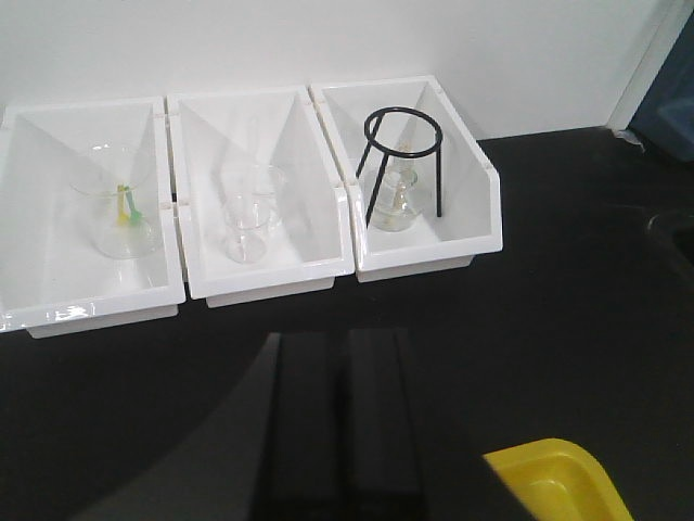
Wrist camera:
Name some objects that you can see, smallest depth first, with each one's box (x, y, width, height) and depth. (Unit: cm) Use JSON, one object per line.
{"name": "yellow plastic tray", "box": [485, 439, 148, 82], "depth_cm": 44.2}
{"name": "clear glass beaker", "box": [69, 143, 93, 116], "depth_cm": 48.9}
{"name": "white plastic bin", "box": [0, 98, 184, 240], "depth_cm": 53.7}
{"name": "white plastic bin", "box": [310, 76, 192, 206], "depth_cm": 56.9}
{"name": "clear glass beaker", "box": [223, 194, 48, 70], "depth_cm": 60.5}
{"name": "white plastic bin", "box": [167, 87, 187, 220], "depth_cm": 63.2}

